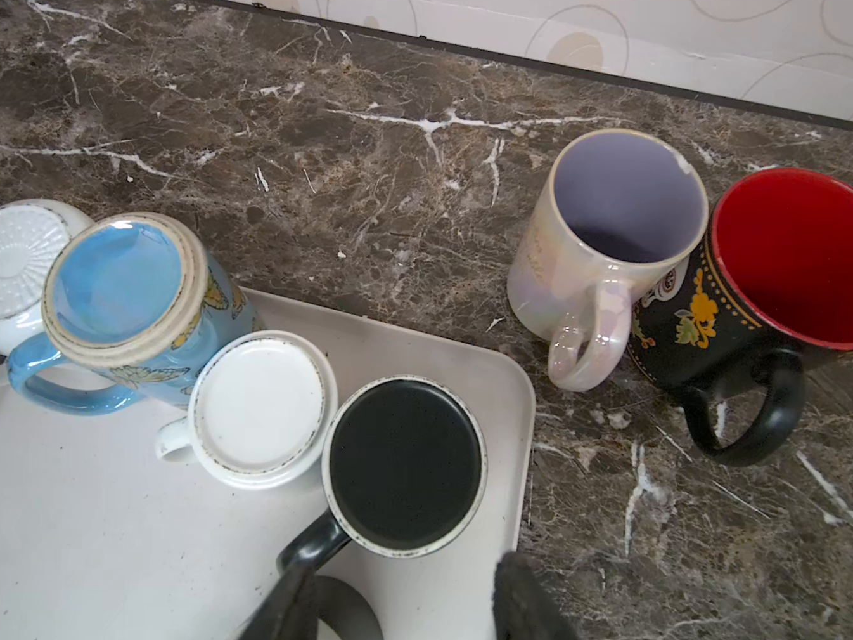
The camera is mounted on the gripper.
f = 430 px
If a plan requires the red-lined black mug at [793, 287] to be left of the gripper in the camera view, is that requirement met?
a: yes b: no
b
With columns numbered from the right edge, is the column shift that would bring the blue mug at [147, 307] to the centre negative or positive?
a: positive b: negative
b
Suppose this photo were printed on window glass so it reads correctly from indoors. Seen from indoors, is the blue mug at [147, 307] to the right or left of the red-lined black mug at [793, 287]?
a: left b: right
a
